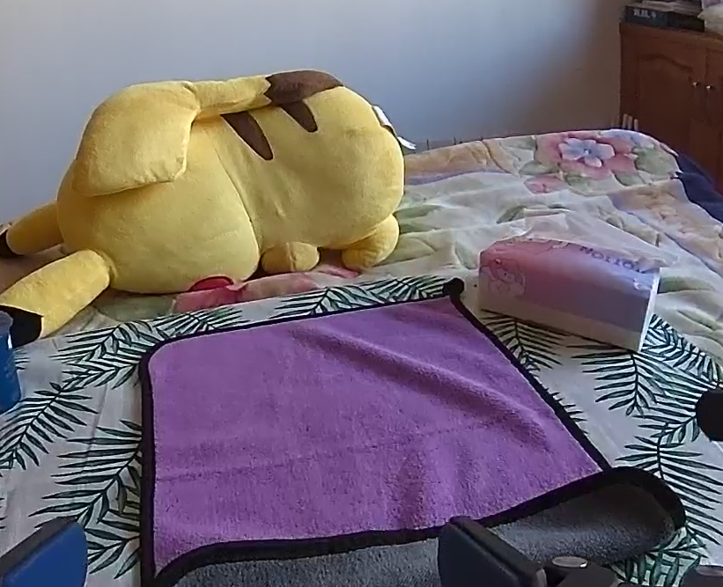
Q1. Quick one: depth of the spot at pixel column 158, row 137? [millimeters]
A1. 607 mm

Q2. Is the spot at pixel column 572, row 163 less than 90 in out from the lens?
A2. yep

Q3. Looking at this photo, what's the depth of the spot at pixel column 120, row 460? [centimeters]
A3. 39.6 cm

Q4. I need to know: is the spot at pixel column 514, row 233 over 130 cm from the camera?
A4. nope

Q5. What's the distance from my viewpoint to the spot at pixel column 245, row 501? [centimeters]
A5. 36.0 cm

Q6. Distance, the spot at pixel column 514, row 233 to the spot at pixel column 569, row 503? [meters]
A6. 0.501 m

